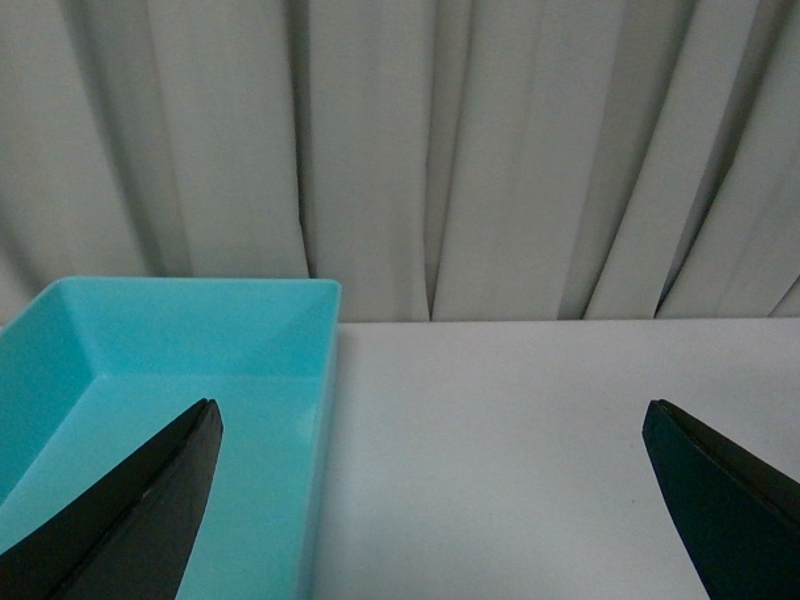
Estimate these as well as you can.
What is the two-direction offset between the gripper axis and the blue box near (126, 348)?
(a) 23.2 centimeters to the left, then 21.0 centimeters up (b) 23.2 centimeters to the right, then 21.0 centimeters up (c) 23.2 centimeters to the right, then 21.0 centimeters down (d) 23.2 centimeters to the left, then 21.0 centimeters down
(d) 23.2 centimeters to the left, then 21.0 centimeters down
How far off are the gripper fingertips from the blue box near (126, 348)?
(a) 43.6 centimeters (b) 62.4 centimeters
(a) 43.6 centimeters
